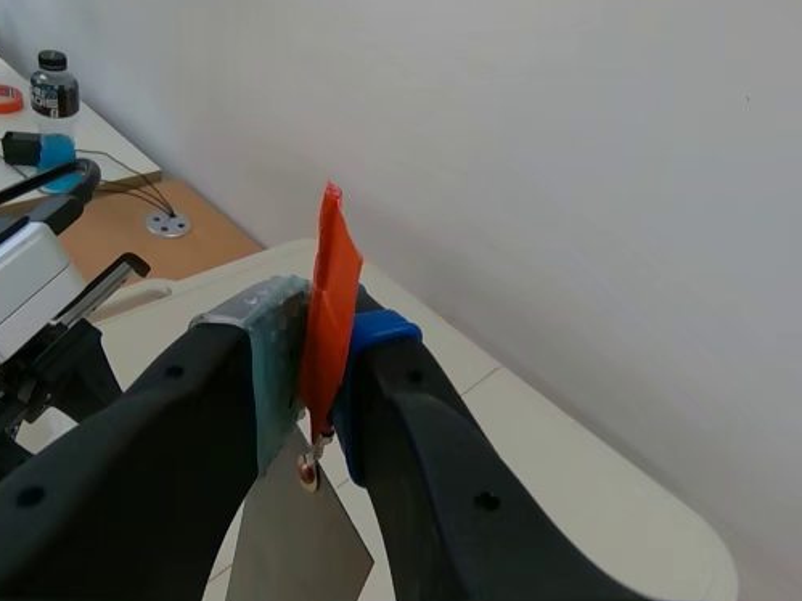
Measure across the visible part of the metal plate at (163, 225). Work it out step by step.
Real span: about 7.3 cm
Edges: (145, 221), (188, 228)
Apparent span = sqrt((188 - 145)^2 + (228 - 221)^2) = 44 px
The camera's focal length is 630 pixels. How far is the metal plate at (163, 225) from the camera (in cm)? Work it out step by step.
Depth = focal length * real span / apparent span = 630 * 7.3 / 44 = 104.5 cm
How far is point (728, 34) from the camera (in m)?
0.55
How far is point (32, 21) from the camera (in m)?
1.38
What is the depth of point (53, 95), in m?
0.96
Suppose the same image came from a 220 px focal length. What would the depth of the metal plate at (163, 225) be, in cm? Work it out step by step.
Depth = focal length * real span / apparent span = 220 * 7.3 / 44 = 36.5 cm
